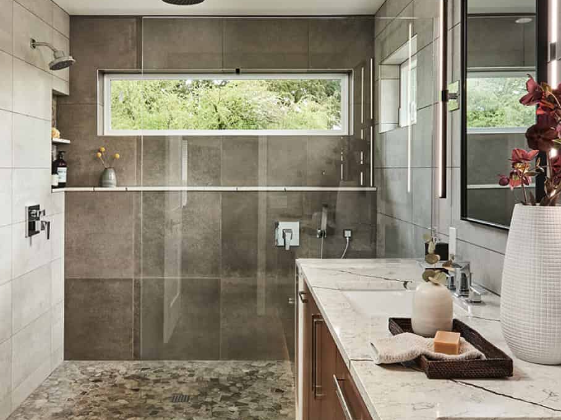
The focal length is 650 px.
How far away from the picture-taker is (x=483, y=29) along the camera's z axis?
2.50m

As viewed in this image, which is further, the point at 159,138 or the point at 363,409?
the point at 159,138

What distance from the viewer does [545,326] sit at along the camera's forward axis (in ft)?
4.85

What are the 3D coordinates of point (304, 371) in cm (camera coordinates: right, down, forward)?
(11, 77, 303)

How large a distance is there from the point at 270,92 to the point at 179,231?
2.68ft

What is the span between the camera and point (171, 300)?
3196 mm

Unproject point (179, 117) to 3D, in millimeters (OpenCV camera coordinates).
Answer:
(-510, -465, 3263)

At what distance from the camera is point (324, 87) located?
3213 mm

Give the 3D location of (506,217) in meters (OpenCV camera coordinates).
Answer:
(0.78, 0.03, 2.27)

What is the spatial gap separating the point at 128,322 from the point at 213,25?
2195 millimetres

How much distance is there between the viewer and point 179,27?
10.6 ft

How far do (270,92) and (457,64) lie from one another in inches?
34.1

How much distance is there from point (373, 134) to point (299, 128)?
1.31 feet

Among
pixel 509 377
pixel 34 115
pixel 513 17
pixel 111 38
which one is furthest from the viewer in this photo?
pixel 111 38

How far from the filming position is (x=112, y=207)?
4770mm

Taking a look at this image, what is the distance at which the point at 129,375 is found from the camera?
4195 millimetres

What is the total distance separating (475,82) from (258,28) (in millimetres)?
1129

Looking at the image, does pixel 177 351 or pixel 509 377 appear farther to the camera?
pixel 177 351

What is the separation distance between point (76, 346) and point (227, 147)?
2.20m

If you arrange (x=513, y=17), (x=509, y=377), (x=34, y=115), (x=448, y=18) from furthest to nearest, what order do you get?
1. (x=34, y=115)
2. (x=448, y=18)
3. (x=513, y=17)
4. (x=509, y=377)

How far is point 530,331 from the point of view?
1497 mm

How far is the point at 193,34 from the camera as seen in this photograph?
10.6ft
